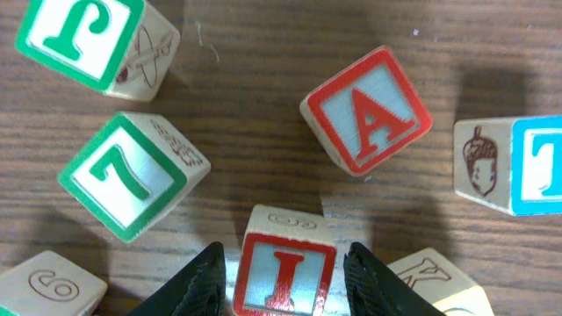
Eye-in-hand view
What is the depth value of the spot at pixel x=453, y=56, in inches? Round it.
Roughly 4in
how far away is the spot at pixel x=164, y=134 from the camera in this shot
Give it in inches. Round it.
Roughly 4in
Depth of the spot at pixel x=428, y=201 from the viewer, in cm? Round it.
Roughly 12cm
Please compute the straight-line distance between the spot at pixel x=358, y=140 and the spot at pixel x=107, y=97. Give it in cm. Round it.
Roughly 10cm
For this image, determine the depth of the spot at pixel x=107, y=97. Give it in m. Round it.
Roughly 0.11m
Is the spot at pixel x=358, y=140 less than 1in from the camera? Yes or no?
No
